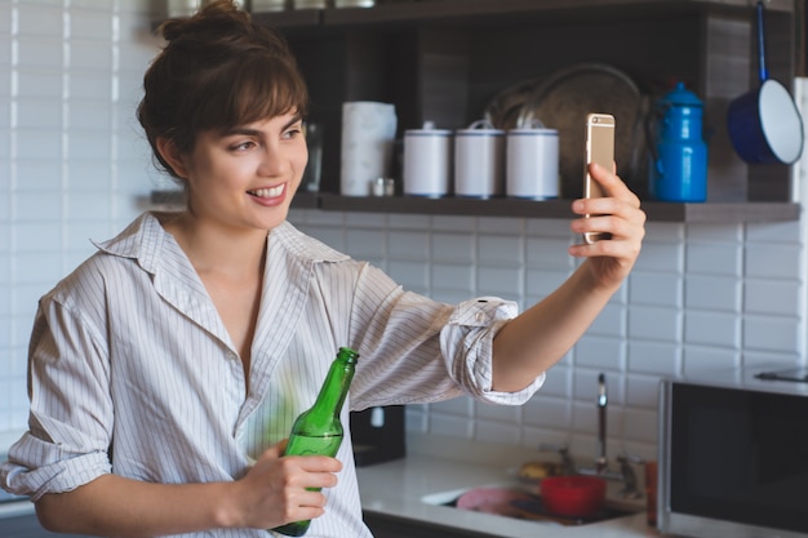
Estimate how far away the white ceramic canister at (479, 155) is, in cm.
281.1
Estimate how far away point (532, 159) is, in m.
2.71
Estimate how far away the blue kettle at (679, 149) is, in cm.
256.4
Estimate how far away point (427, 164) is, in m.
2.88
